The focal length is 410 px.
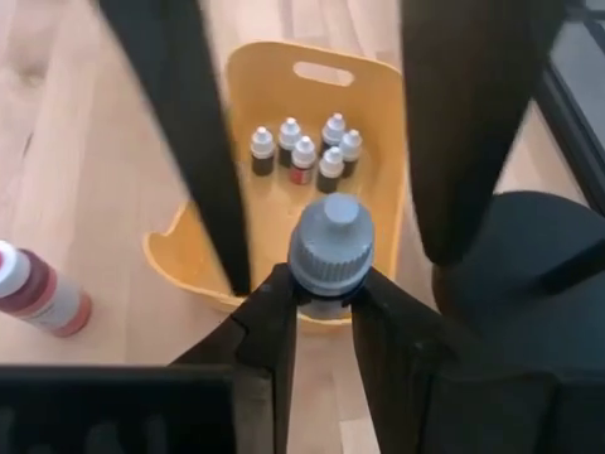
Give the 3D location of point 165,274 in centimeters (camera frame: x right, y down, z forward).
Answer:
(-7.5, 2.6, 22.0)

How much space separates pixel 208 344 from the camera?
0.211ft

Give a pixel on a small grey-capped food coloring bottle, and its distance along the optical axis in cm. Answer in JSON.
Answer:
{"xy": [329, 252], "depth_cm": 8.4}

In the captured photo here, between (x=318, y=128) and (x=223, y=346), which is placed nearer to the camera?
(x=223, y=346)

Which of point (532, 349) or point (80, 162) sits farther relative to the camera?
point (80, 162)

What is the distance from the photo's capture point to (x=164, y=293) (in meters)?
0.295

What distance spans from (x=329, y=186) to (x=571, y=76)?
1.840 m

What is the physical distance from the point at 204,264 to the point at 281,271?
21.4cm

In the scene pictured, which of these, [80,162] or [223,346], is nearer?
[223,346]

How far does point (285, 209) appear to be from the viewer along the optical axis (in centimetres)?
33.2

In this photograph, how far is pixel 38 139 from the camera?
1.141 ft

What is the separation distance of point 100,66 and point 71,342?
27.2cm

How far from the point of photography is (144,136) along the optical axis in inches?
14.09

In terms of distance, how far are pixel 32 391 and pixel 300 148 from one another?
0.293 m

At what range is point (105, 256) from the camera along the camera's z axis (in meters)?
0.303

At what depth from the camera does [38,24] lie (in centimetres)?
41.5

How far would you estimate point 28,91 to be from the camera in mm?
372

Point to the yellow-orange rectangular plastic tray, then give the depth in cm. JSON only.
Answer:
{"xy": [376, 76], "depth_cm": 31.5}

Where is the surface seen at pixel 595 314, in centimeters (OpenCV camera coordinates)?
(19.9, 6.0, 28.7)
